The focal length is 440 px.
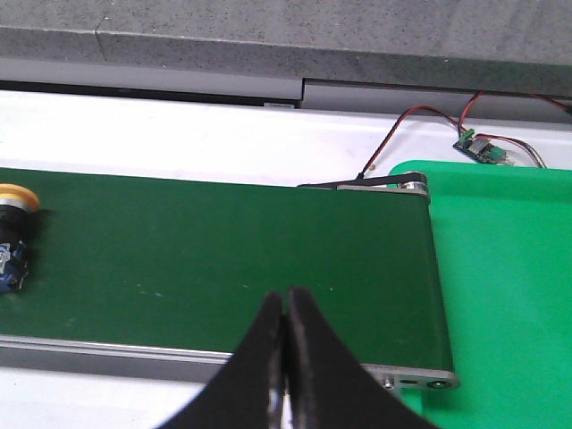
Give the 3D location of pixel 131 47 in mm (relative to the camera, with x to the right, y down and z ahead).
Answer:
(-165, -170, 483)

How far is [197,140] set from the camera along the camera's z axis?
0.50 metres

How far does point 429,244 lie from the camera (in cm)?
34.3

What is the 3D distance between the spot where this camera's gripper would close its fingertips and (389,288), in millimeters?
218

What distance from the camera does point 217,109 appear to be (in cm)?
53.9

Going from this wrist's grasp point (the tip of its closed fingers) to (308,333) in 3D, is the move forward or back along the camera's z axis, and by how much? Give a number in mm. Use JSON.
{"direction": "back", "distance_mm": 29}

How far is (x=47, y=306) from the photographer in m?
0.31

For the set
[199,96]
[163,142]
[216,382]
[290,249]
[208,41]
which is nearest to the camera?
[216,382]

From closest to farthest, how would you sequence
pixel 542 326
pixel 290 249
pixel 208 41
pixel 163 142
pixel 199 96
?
pixel 290 249 < pixel 542 326 < pixel 208 41 < pixel 163 142 < pixel 199 96

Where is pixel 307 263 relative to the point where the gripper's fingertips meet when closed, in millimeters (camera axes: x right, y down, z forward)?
(15, 13, 217)

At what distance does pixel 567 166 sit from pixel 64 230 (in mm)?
507

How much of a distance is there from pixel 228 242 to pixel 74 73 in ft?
1.12

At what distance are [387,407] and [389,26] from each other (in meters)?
0.49

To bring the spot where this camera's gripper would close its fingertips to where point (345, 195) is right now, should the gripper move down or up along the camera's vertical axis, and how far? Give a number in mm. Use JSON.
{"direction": "up", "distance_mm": 39}

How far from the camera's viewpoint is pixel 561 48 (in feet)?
1.54

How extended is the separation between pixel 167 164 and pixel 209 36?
5.67 inches

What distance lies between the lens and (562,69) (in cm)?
45.2

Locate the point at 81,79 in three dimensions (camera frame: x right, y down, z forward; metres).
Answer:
(-0.247, -0.153, 0.546)

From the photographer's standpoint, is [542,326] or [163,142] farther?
[163,142]

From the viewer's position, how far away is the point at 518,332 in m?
0.36

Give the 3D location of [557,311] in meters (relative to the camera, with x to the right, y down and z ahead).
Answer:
(0.232, 0.091, 0.376)

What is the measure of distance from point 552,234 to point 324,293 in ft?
0.84

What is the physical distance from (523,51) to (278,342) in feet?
1.61

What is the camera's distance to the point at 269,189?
0.38 m

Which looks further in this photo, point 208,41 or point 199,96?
point 199,96

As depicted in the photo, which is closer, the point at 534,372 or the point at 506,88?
the point at 534,372

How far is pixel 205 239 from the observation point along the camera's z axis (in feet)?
1.13
